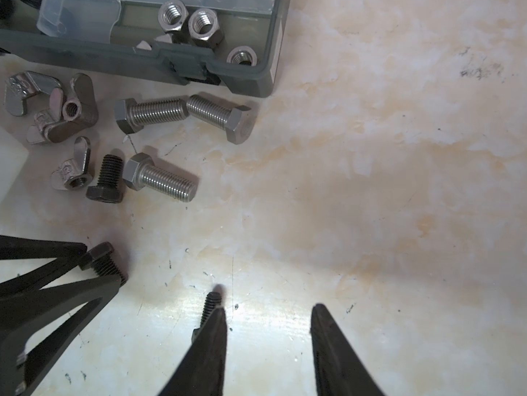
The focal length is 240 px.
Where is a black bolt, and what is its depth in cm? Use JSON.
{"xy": [104, 192], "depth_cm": 18.7}
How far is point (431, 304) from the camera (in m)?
0.167
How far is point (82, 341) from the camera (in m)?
0.199
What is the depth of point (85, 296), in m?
0.152
